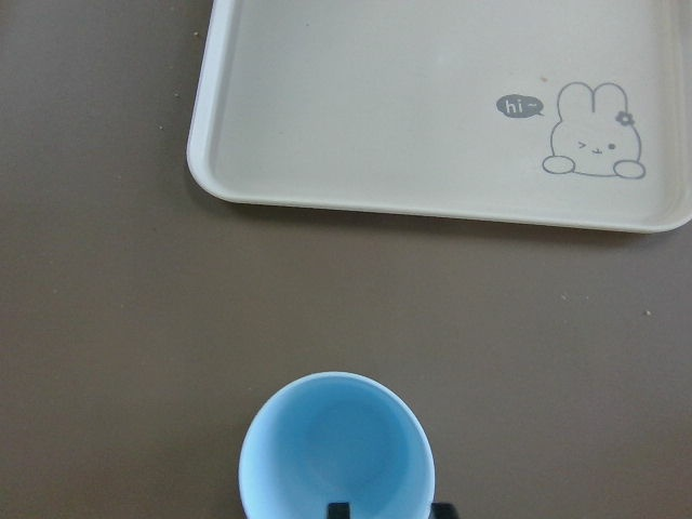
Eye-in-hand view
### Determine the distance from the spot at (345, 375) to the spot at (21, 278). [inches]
9.1 in

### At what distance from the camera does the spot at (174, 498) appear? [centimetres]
27.5 cm

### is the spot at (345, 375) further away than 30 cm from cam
no

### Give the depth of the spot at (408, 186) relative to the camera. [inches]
12.0 in

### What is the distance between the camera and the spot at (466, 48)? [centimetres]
32.4 cm

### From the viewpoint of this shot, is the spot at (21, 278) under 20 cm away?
no

